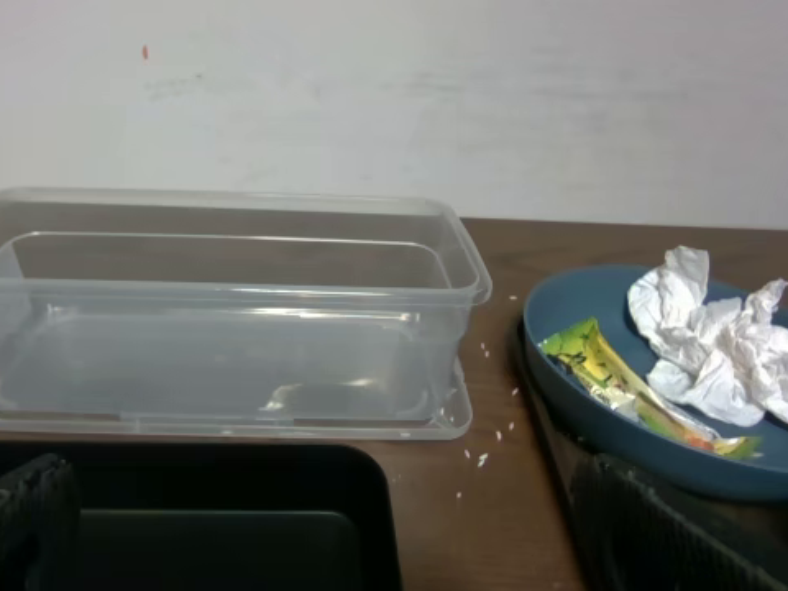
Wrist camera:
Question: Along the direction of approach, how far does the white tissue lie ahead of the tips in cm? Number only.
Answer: 22.3

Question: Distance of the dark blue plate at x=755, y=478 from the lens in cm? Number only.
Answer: 25.4

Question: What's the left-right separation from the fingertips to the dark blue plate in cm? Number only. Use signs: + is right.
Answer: 20.8

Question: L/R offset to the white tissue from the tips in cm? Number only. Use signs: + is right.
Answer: 27.0

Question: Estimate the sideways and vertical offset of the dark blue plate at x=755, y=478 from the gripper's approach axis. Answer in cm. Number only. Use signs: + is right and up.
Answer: 20.8, -11.8

